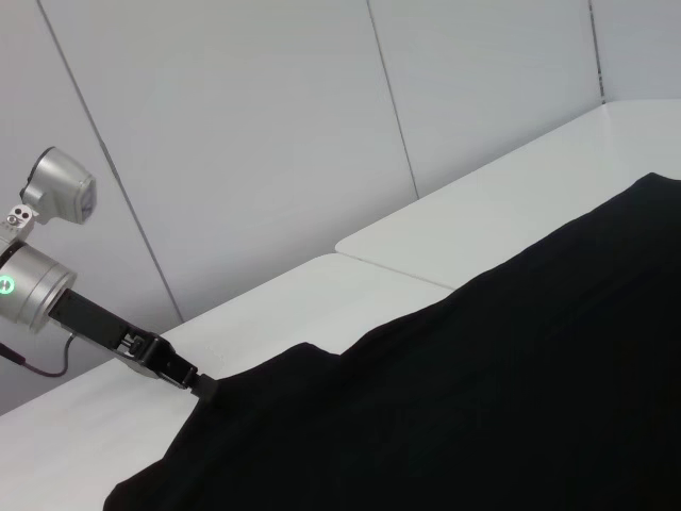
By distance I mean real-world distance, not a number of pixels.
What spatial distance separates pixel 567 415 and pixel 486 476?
0.071 meters

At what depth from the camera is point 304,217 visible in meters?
0.888

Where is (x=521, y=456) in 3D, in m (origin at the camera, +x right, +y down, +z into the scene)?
(0.108, 0.123, 0.401)

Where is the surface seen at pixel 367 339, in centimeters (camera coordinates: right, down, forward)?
(1.9, 7.6, 59.3)

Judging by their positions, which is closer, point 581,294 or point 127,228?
point 581,294

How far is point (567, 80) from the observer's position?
1.018 meters

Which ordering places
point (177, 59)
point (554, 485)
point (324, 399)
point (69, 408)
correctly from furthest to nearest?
point (177, 59) → point (69, 408) → point (324, 399) → point (554, 485)

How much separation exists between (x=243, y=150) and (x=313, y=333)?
0.989 feet

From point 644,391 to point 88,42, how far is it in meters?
0.657

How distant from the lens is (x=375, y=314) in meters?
0.639

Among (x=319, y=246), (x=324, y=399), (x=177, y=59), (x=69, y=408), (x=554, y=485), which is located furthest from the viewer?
(x=319, y=246)

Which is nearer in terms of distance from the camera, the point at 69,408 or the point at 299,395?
the point at 299,395

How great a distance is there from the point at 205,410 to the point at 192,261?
31.2cm

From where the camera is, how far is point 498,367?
49.1 cm

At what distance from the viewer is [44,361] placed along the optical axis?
76.8cm

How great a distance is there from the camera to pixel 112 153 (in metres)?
0.766

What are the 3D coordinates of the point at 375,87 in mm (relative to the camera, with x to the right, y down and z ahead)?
(39, -232, 887)

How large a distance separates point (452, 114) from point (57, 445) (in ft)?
2.197

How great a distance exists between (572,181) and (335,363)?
0.418 meters

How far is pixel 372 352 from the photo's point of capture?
0.561 metres

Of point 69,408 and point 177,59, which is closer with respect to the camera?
point 69,408

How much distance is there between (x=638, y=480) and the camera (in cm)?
35.8

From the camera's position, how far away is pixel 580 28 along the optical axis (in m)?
0.996
